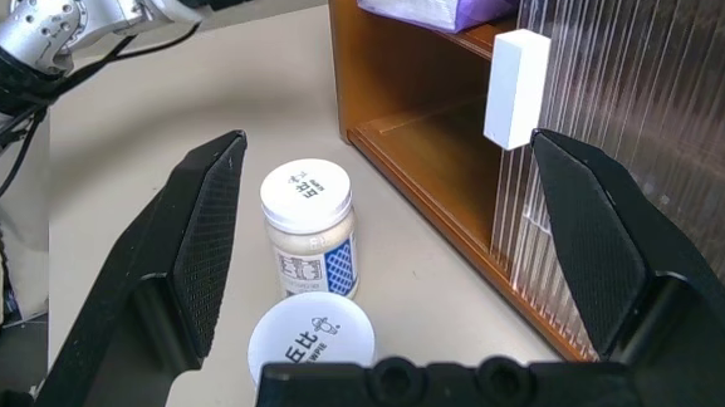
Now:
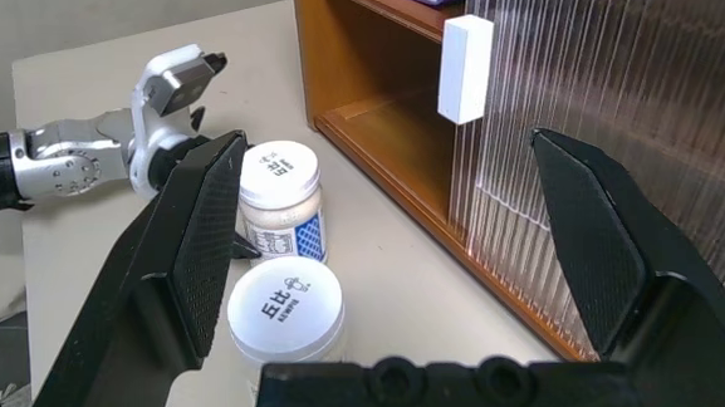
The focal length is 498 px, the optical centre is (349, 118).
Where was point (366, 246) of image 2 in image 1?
[400, 273]
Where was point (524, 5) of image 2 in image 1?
[588, 20]
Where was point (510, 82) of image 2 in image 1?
[568, 104]
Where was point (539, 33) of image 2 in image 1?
[606, 51]
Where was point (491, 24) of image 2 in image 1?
[548, 40]
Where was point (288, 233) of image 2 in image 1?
[317, 259]
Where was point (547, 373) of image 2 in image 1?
on the gripper
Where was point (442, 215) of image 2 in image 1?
[484, 243]
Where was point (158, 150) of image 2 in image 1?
hidden
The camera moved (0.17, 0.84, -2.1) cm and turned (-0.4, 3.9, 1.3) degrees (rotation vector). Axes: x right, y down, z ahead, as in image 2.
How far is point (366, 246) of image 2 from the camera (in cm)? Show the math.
In image 1: (400, 273)
Lens distortion: small
With the camera's turn undone = (400, 273) rotated by (0.4, -3.9, -1.3) degrees = (369, 268)
Shift in y = 268 − 246 = 22 px
Pixels from centre = 268 − 118 = 150 px
Depth = (focal length × move down − pixels from centre × move ahead) ÷ shift = (498 × 0.84 − 150 × (-2.1)) ÷ 22 = (418.32 − (-315)) ÷ 22 = 733.32 ÷ 22 = 33.3 cm
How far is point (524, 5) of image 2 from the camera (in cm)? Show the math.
In image 1: (588, 20)
Lens distortion: small
With the camera's turn undone = (588, 20) rotated by (0.4, -3.9, -1.3) degrees = (546, 14)
Shift in x = 546 − 524 = 22 px
Pixels from centre = 546 − 349 = 197 px
Depth = (focal length × move right − pixels from centre × move ahead) ÷ shift = (498 × 0.17 − 197 × (-2.1)) ÷ 22 = (84.66 − (-413.7)) ÷ 22 = 498.36 ÷ 22 = 22.7 cm
